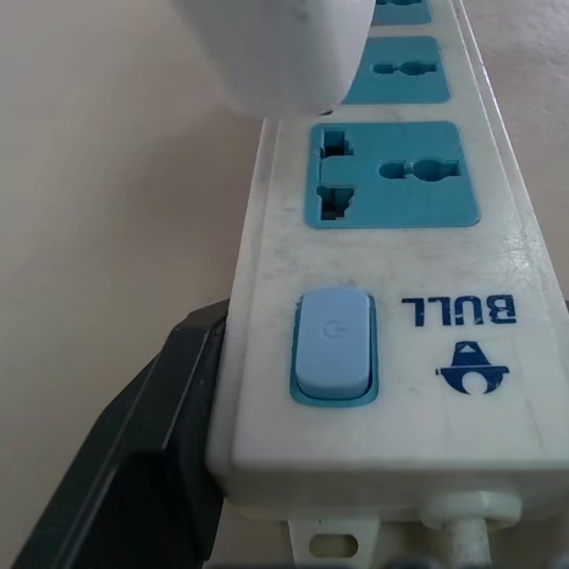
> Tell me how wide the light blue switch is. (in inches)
0.4 in
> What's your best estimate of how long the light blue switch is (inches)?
0.7 in
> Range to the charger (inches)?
2.7 in
